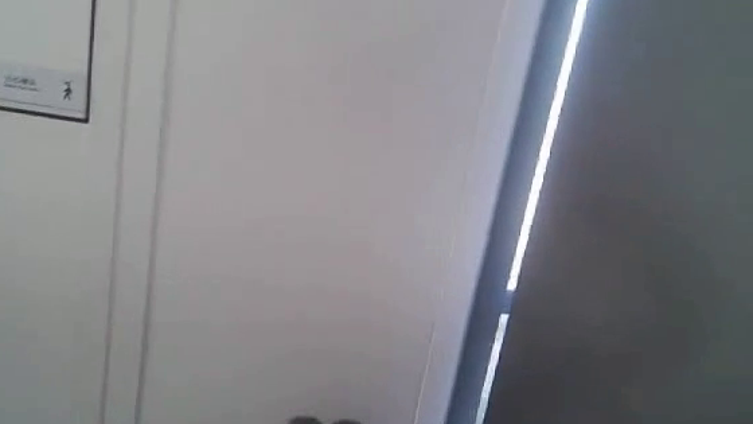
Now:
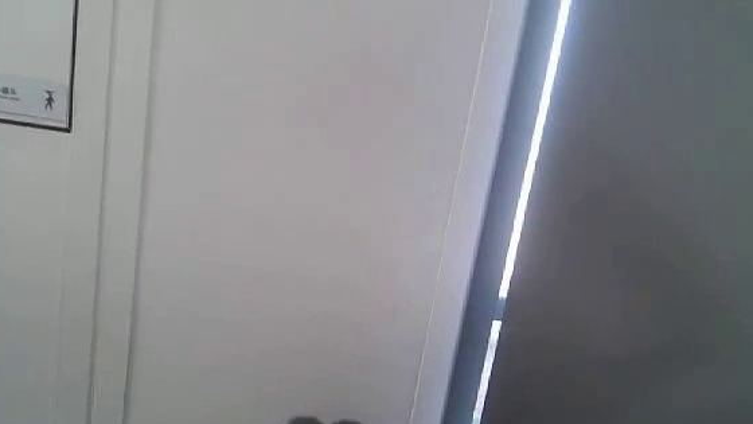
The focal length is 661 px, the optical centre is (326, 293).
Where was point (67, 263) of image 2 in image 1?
[83, 254]
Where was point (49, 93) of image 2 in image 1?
[67, 84]
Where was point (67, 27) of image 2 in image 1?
[84, 21]
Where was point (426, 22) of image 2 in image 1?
[441, 19]
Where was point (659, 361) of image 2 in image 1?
[664, 360]
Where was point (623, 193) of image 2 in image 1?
[633, 194]
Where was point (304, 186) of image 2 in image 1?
[316, 182]
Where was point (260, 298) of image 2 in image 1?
[270, 291]
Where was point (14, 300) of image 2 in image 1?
[30, 290]
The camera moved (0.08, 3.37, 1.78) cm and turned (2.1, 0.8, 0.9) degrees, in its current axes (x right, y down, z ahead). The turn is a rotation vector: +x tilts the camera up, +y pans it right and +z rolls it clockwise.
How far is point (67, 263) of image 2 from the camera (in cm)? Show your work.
Match in image 1: (83, 254)
Lens distortion: small
With the camera's turn undone = (83, 254) rotated by (-2.1, -0.8, -0.9) degrees = (72, 282)
Parallax in y = 282 - 263 = 19 px
Pixels from centre = 282 - 293 = -11 px
Depth = (focal length * move down - pixels from centre * move ahead) / parallax = (661 * 3.37 - (-11) * 1.78) / 19 = (2227.57 - (-19.58)) / 19 = 2247.15 / 19 = 118.3 cm
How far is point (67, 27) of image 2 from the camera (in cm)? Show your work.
Match in image 1: (84, 21)
Lens distortion: small
With the camera's turn undone = (84, 21) rotated by (-2.1, -0.8, -0.9) degrees = (73, 51)
Parallax in y = 51 - 27 = 24 px
Pixels from centre = 51 - 293 = -242 px
Depth = (focal length * move down - pixels from centre * move ahead) / parallax = (661 * 3.37 - (-242) * 1.78) / 24 = (2227.57 - (-430.76)) / 24 = 2658.33 / 24 = 110.8 cm
